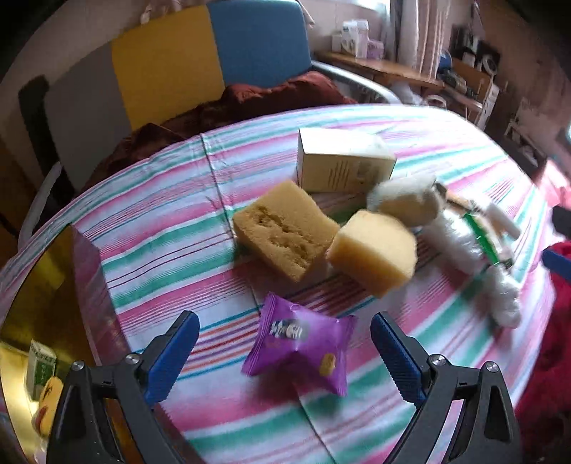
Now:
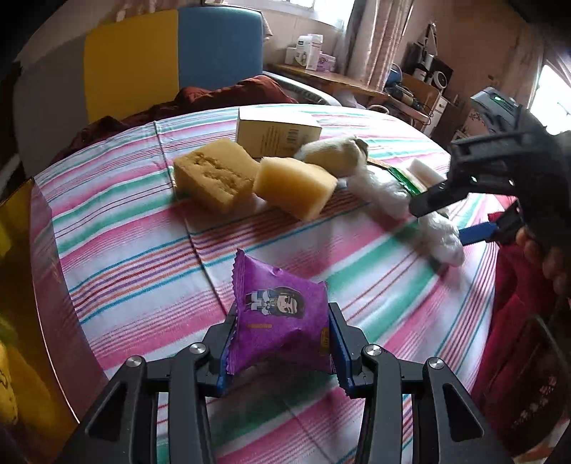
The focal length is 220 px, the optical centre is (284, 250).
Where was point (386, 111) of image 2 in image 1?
[443, 104]
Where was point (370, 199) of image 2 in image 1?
[443, 250]
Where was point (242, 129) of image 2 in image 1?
[307, 162]
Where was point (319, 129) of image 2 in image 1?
[393, 160]
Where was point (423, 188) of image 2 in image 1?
[497, 244]
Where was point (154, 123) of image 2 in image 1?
[202, 138]
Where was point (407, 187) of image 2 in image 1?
[481, 244]
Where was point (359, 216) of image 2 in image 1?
[431, 272]
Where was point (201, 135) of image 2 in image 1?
[257, 157]
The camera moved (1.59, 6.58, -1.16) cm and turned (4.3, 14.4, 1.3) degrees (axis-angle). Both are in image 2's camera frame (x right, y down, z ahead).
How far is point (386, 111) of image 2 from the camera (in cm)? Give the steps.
Same point in image 1: (443, 104)
Lens distortion: too large to triangulate
Estimated depth ≈ 86.5 cm
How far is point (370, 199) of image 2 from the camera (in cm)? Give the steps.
Same point in image 1: (443, 250)
Lens distortion: too large to triangulate
Estimated depth ≈ 21.4 cm
